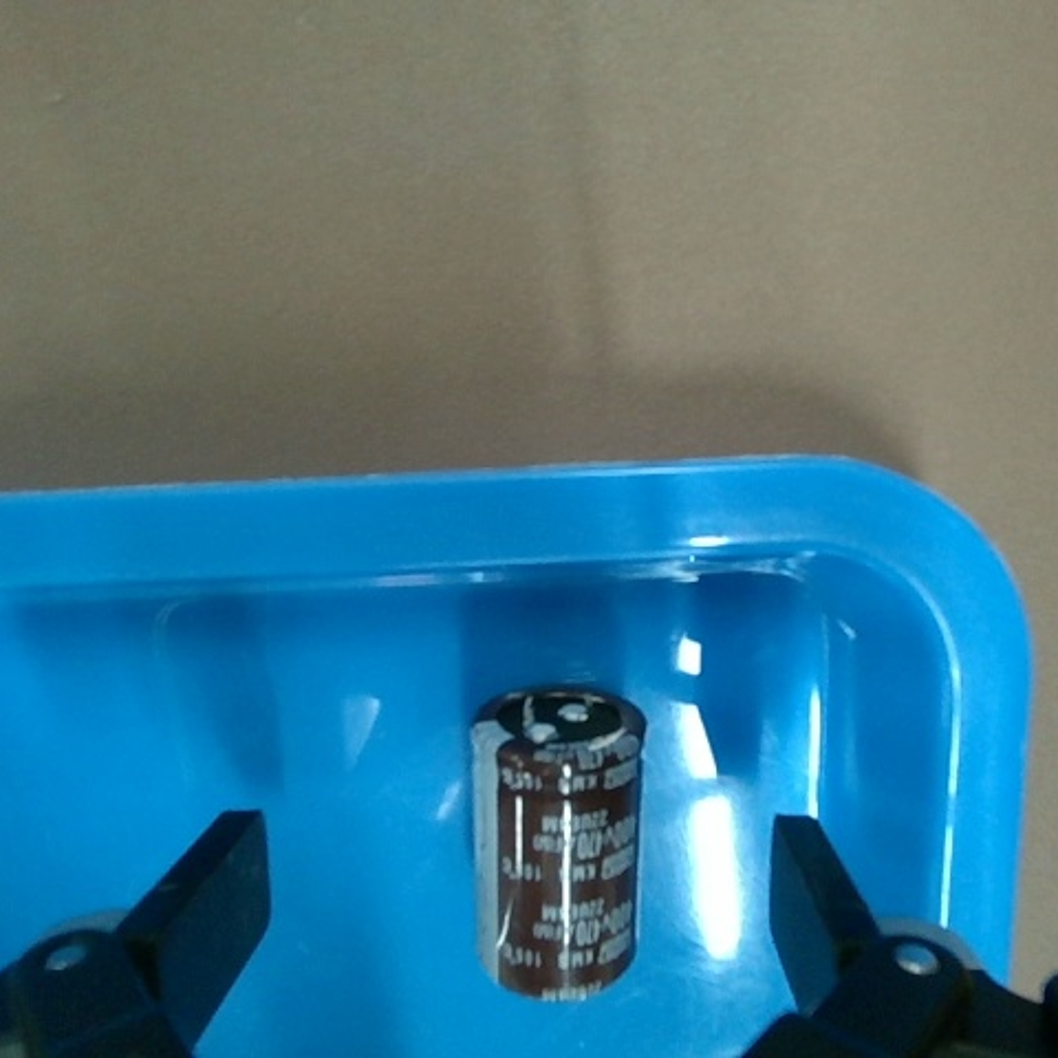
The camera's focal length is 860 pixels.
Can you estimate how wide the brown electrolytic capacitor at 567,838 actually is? 2.7 centimeters
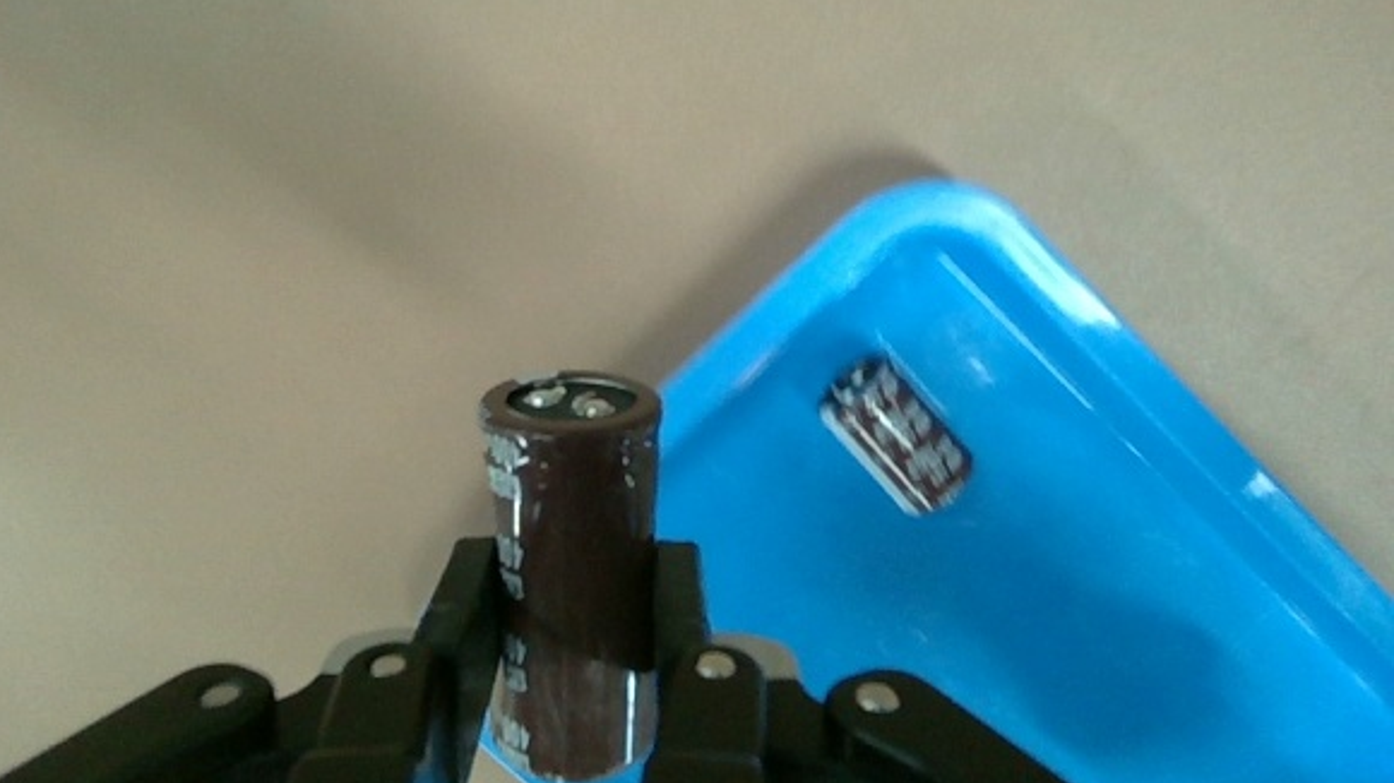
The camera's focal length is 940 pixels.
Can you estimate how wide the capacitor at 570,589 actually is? 2.5 centimeters
